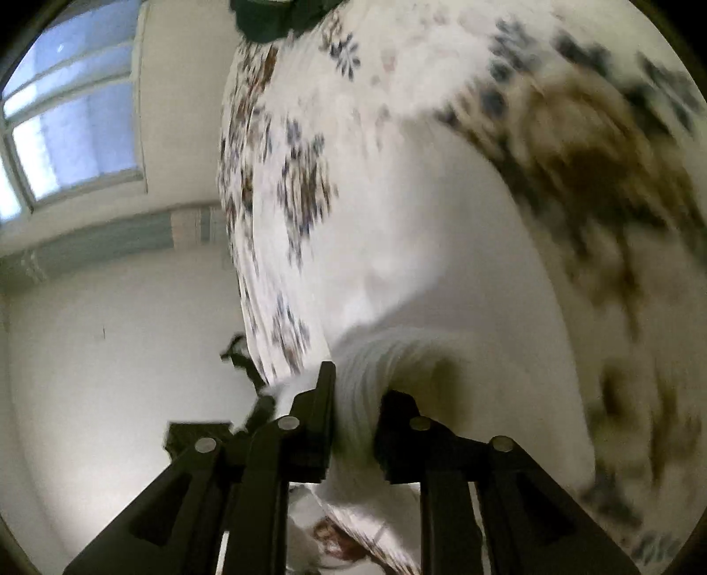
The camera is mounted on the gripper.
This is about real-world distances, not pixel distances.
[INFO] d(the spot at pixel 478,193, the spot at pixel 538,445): 11.8 cm
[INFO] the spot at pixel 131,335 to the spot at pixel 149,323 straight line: 16.0 cm
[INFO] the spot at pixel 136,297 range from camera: 149.2 cm
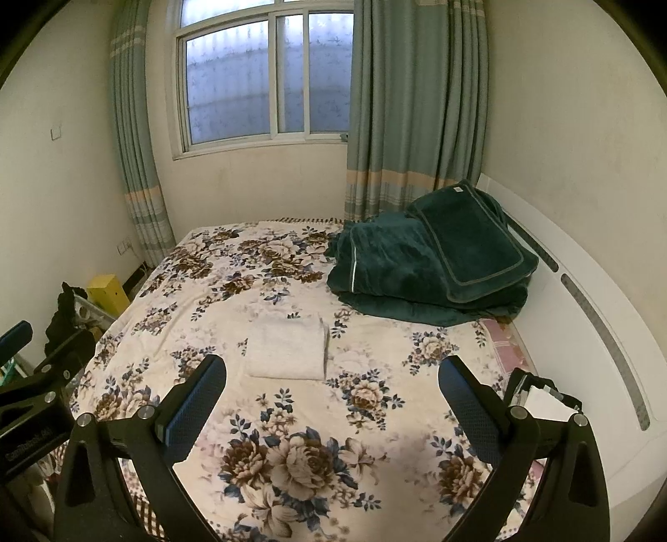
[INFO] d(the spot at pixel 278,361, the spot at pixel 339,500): 44.6 cm
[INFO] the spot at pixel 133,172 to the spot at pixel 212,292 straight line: 134.1 cm
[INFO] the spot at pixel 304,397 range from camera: 68.8 cm
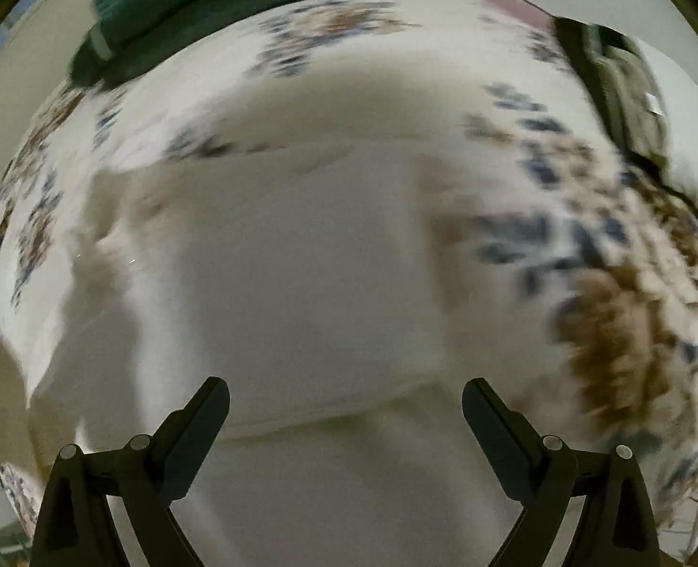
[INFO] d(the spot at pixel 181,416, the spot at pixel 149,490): 3.3 cm
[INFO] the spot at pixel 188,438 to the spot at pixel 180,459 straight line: 0.8 cm
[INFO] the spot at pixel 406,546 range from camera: 12.2 cm
